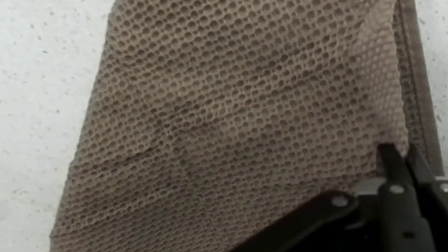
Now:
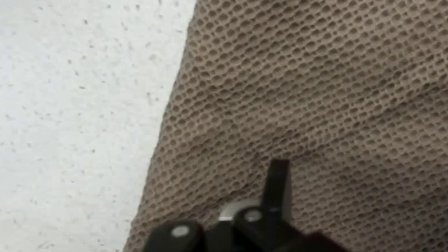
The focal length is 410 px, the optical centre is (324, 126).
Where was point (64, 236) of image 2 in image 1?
[35, 185]
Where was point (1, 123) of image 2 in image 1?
out of view
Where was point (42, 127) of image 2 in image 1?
[11, 85]
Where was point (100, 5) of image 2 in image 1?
out of view
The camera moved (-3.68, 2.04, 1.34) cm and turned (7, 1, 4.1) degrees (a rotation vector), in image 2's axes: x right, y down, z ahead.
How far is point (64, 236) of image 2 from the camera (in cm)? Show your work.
Same point in image 1: (35, 185)
Lens distortion: small
Without the rotation = (35, 185) rotated by (-7, -1, -4.1) degrees = (23, 260)
Disparity in x = 23 − 64 = -41 px
Pixels from centre = 23 − 324 = -301 px
Depth = (focal length × move right − pixels from centre × move ahead) ÷ disparity = (410 × (-3.68) − (-301) × 1.34) ÷ (-41) = (-1508.8 − (-403.34)) ÷ (-41) = -1105.46 ÷ (-41) = 27.0 cm
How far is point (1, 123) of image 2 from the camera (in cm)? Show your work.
Same point in image 1: out of view, so can't triangulate
Estimated depth ≈ 25.8 cm
